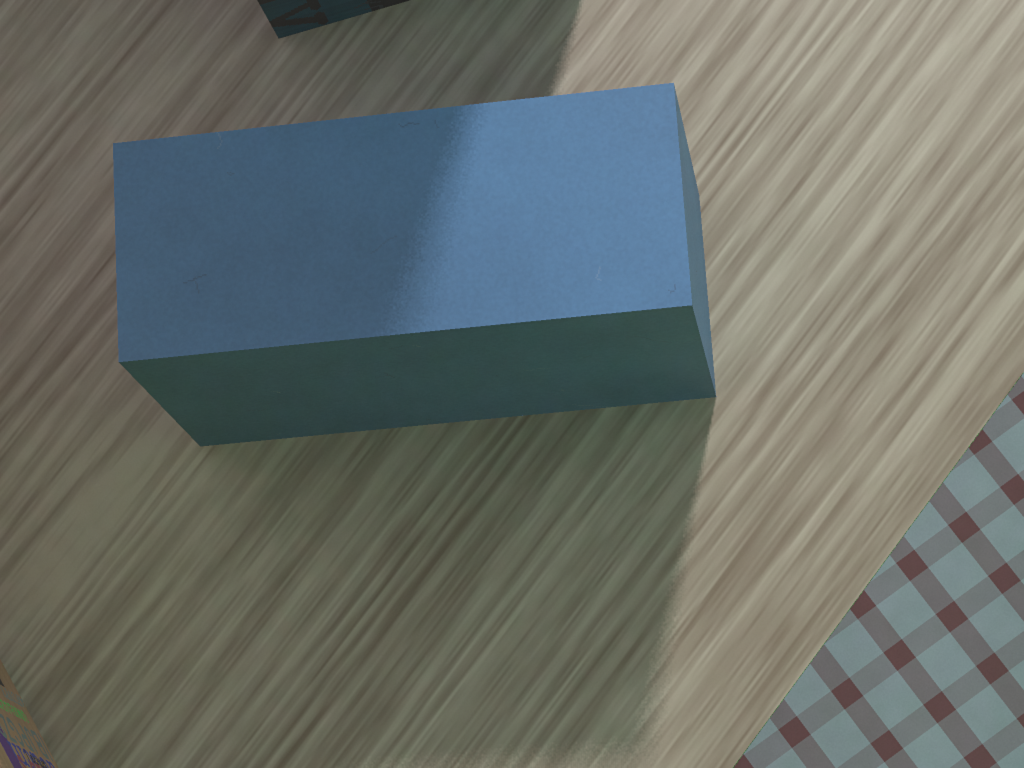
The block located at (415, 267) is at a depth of 47.1 cm.
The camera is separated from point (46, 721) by 51.7 cm.
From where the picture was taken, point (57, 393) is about 53.3 cm away.
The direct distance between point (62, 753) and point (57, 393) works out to 6.6 cm.
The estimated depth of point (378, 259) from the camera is 47.2 cm.
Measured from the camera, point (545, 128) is 47.4 cm away.
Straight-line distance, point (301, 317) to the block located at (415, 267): 2.0 cm.
